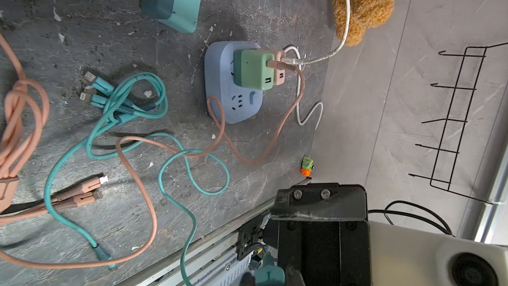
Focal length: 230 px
- Looking at the green adapter at pixel (252,74), how wide is it?
- 5.0 centimeters
